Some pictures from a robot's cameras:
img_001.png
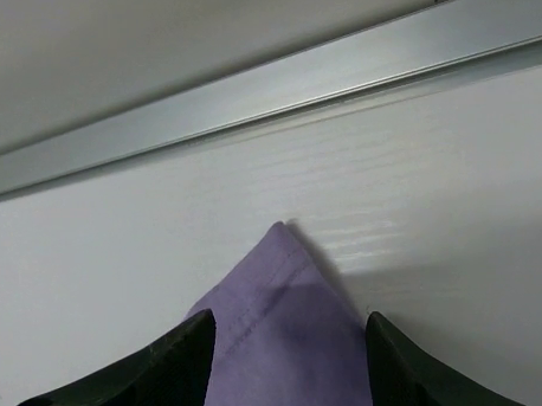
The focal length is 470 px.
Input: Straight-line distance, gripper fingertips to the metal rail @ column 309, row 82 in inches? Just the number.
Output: 3.2
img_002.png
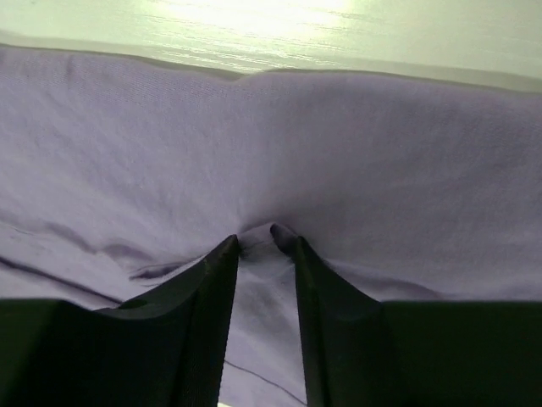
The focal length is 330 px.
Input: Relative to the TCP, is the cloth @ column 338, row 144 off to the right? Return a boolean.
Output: true
